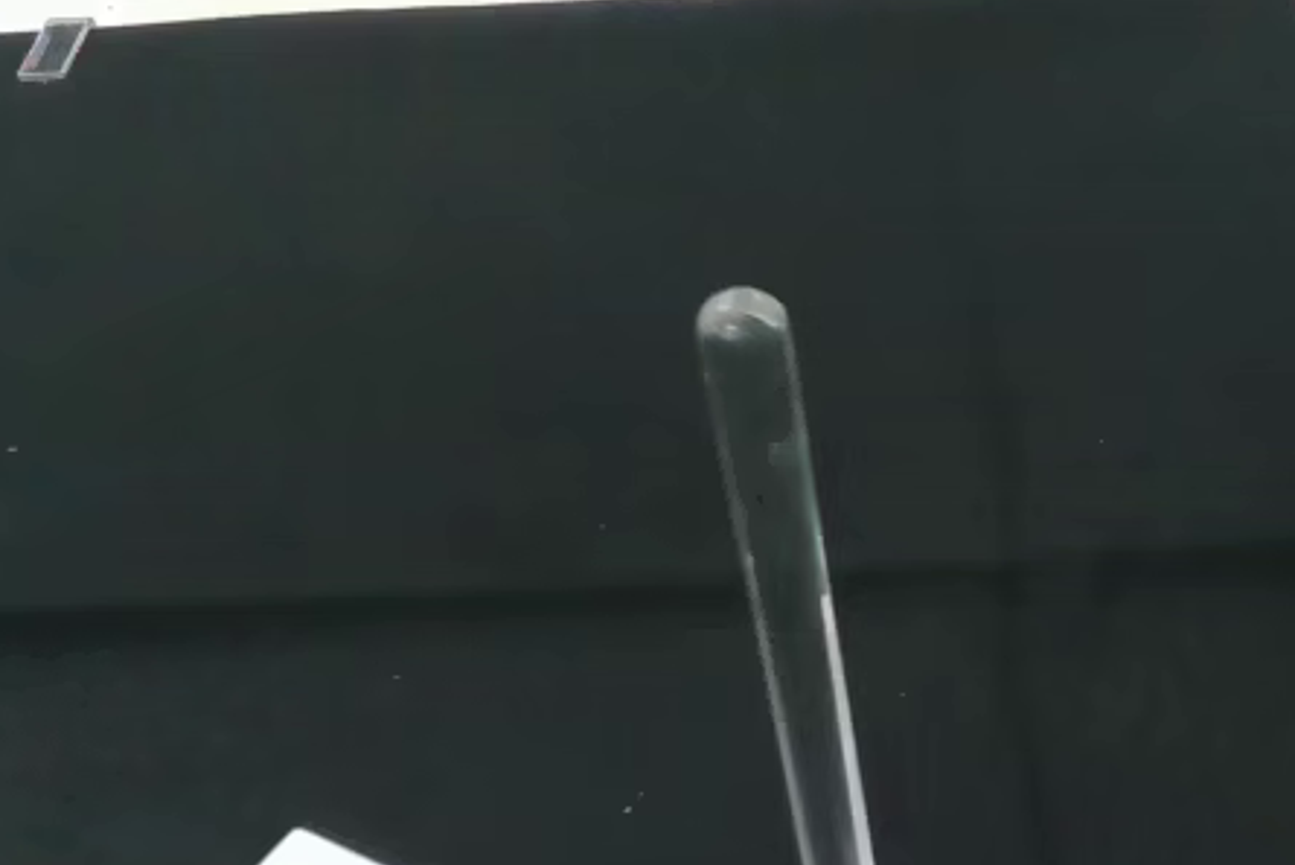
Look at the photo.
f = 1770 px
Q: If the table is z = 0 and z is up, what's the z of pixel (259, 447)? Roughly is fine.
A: 0 centimetres
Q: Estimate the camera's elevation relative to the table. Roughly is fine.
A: 34 centimetres
